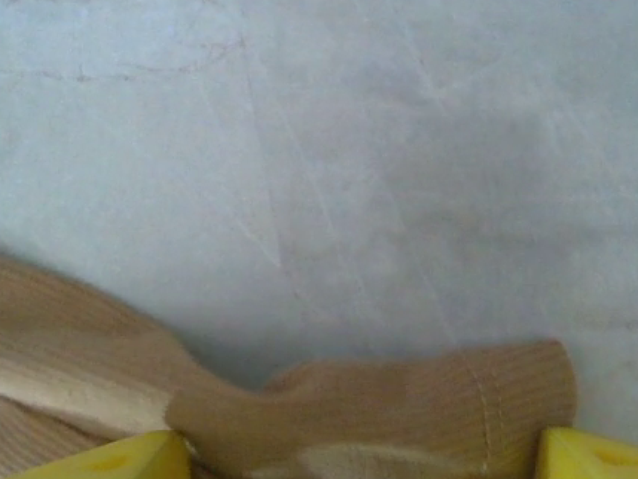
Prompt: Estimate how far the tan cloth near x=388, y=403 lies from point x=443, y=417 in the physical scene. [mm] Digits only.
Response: 9

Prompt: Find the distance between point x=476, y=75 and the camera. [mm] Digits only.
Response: 94

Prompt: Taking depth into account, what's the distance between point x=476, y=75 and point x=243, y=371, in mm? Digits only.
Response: 66

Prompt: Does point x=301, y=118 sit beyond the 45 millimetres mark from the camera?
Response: yes

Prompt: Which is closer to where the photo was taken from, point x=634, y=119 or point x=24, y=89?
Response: point x=634, y=119

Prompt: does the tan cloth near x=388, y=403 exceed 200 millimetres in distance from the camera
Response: no

